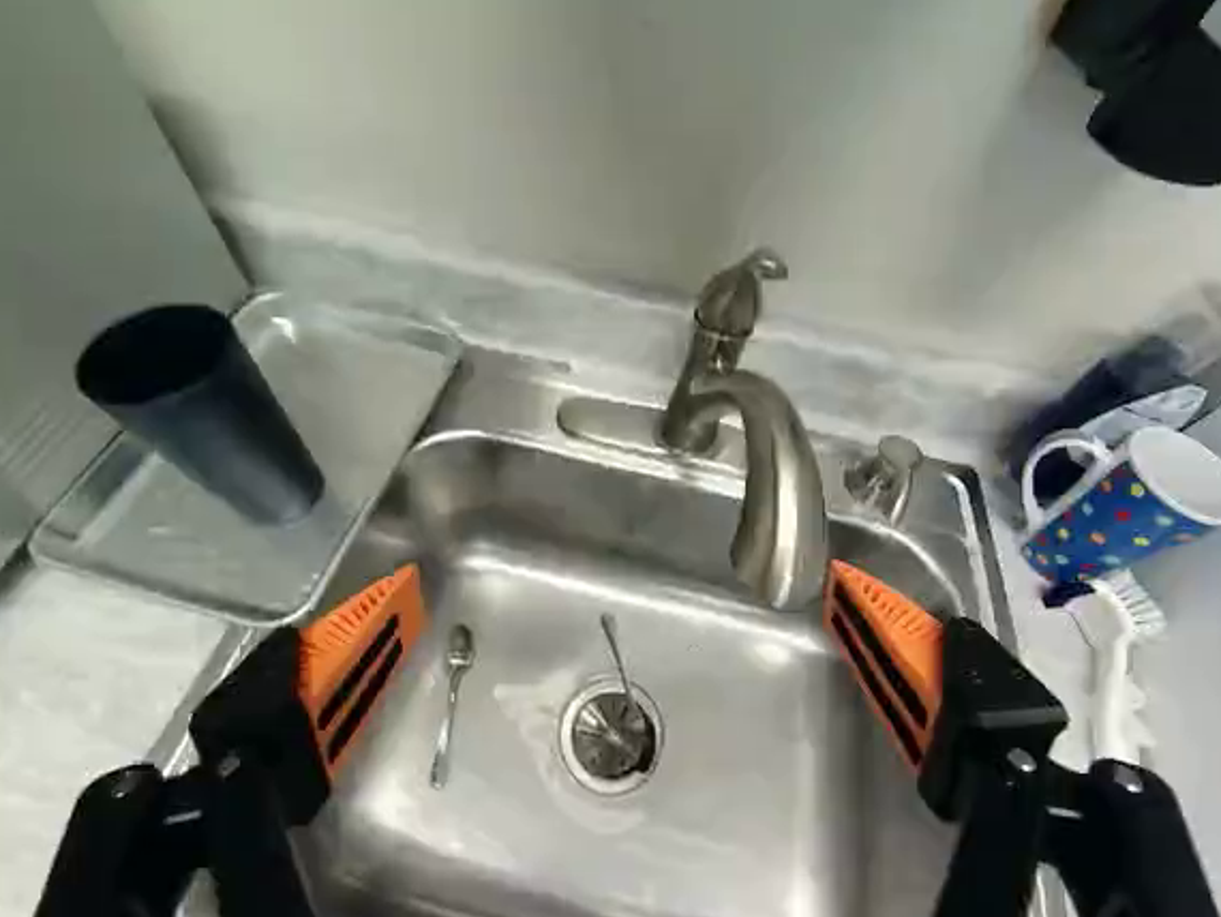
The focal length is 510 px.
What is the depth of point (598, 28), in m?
0.354
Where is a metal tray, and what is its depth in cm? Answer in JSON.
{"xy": [358, 376], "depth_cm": 54.0}
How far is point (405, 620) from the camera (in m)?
0.171
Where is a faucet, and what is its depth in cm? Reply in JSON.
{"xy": [778, 551], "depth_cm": 26.4}
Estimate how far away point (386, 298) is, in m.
0.562
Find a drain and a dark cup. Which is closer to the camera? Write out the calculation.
Drain: at (611, 738), depth ≈ 57.1 cm
Dark cup: at (168, 369), depth ≈ 35.4 cm
Compare the depths: 35.4 < 57.1
Closer to the camera: dark cup
